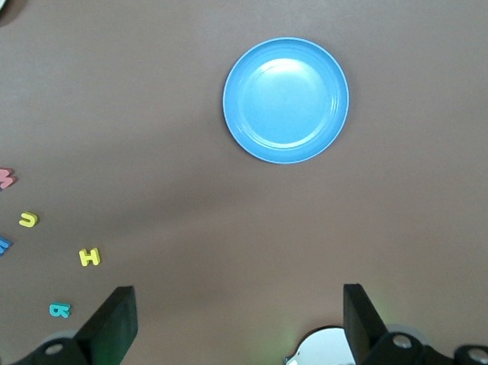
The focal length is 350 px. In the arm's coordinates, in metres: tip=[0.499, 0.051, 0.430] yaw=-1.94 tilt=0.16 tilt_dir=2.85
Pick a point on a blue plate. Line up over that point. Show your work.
Blue plate: pixel (286, 88)
Where the gripper would land: (250, 127)
Offset right in the picture ~ 0.058 m
Offset up in the picture ~ 0.062 m
Picture right, in the arm's axes = (cos(yaw), sin(yaw)) = (cos(-1.94), sin(-1.94)) = (-0.361, -0.933)
Picture up, in the arm's axes = (-sin(yaw), cos(yaw)) = (0.933, -0.361)
Move = offset right * picture right + offset up * picture up = 0.058 * (-0.361, -0.933) + 0.062 * (0.933, -0.361) = (0.037, -0.076) m
Goal = tip + move = (0.499, 0.051) + (0.037, -0.076) = (0.536, -0.025) m
Length of the move = sqrt(0.037**2 + (-0.076)**2) = 0.085 m
Lined up before moving (within 0.02 m)? 0.085 >= 0.02, so no
